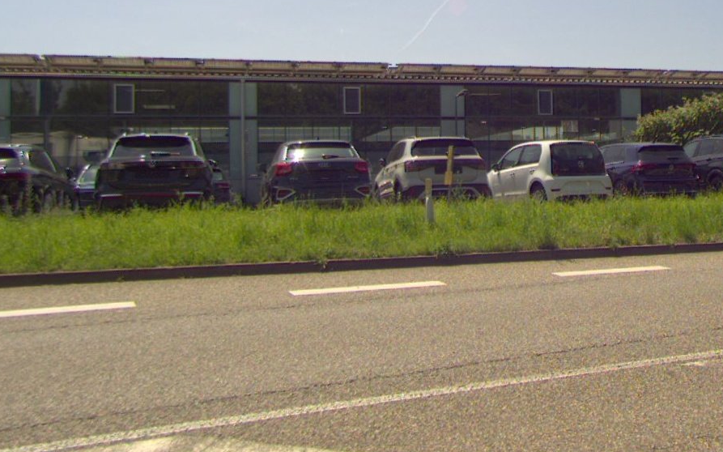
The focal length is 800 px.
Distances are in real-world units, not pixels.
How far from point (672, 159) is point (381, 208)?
757 cm

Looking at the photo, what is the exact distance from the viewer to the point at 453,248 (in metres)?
10.0

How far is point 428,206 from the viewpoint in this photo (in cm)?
1151

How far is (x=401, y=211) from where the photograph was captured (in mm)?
11315

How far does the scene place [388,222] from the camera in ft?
34.6

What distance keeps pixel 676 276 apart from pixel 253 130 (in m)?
22.3

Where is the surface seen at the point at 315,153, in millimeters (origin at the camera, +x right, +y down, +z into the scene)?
(-751, -1197, 13923)

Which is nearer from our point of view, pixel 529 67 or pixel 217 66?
pixel 217 66

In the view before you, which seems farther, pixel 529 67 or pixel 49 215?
pixel 529 67

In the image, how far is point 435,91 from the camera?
29716 millimetres

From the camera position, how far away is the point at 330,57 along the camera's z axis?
100 ft

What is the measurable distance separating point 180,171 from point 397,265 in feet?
18.3

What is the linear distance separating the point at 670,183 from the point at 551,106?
53.1ft

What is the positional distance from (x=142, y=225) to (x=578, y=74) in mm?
23883

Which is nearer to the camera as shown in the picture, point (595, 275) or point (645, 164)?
point (595, 275)

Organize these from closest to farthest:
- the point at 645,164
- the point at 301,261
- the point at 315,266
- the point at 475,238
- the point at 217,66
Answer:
the point at 315,266
the point at 301,261
the point at 475,238
the point at 645,164
the point at 217,66

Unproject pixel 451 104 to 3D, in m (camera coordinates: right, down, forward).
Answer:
(3.39, -4.36, 29.70)

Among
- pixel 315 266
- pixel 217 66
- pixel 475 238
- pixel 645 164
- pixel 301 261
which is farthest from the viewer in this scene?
pixel 217 66

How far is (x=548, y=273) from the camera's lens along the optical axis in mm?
8517

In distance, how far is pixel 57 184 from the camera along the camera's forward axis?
1310cm

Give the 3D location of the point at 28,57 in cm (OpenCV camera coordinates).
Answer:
(-1058, -530, 2745)

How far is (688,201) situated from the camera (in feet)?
41.2

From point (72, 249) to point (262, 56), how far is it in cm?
2189
